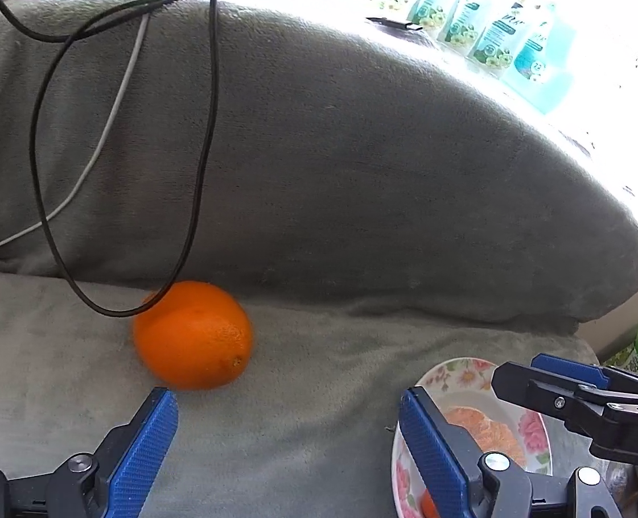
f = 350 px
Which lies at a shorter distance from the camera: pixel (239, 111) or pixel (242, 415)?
pixel (239, 111)
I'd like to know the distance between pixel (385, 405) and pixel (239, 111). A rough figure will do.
21cm
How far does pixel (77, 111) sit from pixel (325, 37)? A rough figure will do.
12cm
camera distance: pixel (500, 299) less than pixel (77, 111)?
no
